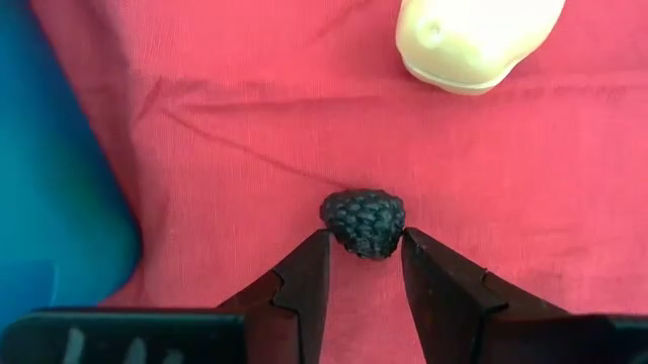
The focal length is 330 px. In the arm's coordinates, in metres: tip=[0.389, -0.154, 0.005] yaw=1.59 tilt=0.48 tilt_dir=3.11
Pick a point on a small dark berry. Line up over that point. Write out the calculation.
Small dark berry: at (363, 222)
Going straight down, the gripper lands at: (357, 242)
Error right in the image ≈ 0.001 m
Error up in the image ≈ 0.007 m
Image right, in the arm's axes = (cos(yaw), sin(yaw)) = (cos(1.59), sin(1.59)) = (-0.019, 1.000)
Image up, in the arm's axes = (-sin(yaw), cos(yaw)) = (-1.000, -0.019)
Move = error right × image right + error up × image up = 0.001 × (-0.019, 1.000) + 0.007 × (-1.000, -0.019) = (-0.007, 0.001) m
New position = tip + move = (0.389, -0.154) + (-0.007, 0.001) = (0.382, -0.153) m
Distance to move = √((-0.007)² + 0.001²) = 0.007 m
Already lined up (within 0.02 m)? 0.007 < 0.02, so yes
